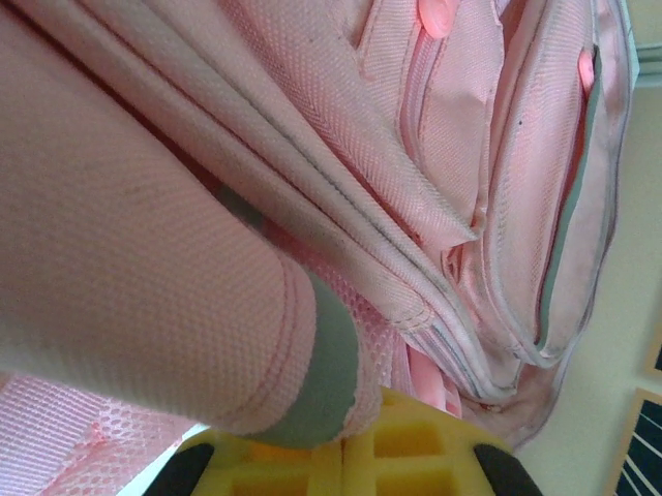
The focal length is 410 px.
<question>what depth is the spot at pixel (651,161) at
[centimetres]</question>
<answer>56.3</answer>
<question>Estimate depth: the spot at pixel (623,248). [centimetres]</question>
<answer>56.1</answer>
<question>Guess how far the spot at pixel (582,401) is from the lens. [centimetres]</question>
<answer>55.8</answer>
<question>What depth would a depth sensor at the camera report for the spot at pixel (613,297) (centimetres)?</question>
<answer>55.8</answer>
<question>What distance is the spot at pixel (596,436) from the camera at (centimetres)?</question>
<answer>54.4</answer>
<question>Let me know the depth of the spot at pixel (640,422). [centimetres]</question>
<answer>52.1</answer>
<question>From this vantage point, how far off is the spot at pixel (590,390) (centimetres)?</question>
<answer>55.6</answer>
